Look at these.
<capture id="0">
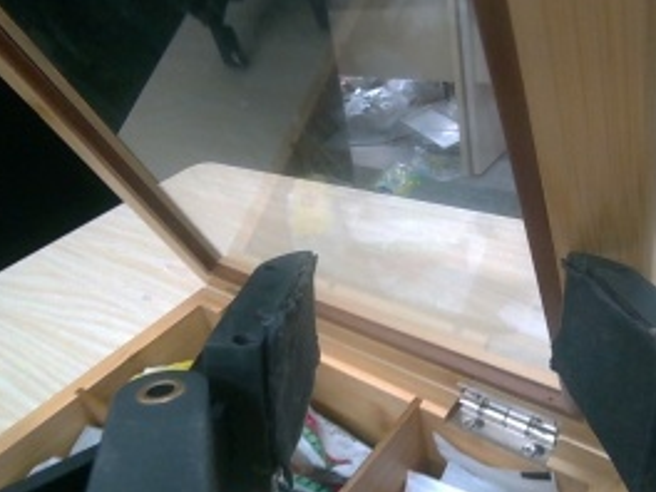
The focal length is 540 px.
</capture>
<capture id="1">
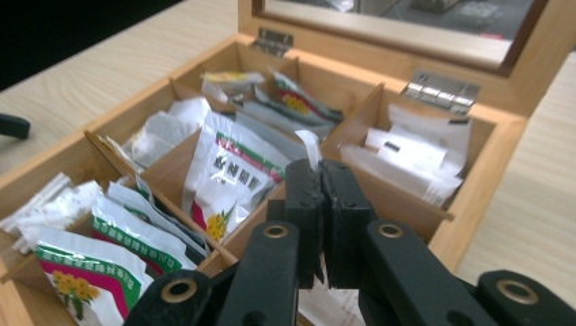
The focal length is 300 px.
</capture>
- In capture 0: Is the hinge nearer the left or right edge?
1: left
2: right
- 2
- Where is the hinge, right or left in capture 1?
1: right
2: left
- 1
